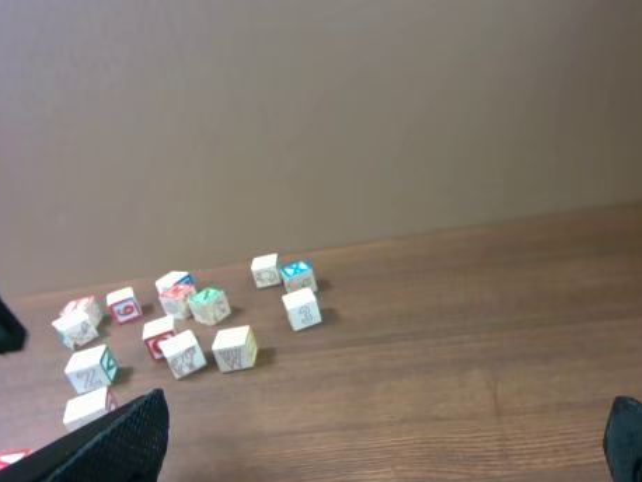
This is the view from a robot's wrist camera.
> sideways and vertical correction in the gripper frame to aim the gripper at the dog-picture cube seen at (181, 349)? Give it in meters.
left: 0.191, then down: 0.184
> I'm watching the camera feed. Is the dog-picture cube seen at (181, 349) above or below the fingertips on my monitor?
above
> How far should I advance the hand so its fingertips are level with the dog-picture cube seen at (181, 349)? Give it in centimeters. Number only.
26.9
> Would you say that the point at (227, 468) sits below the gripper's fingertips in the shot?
yes
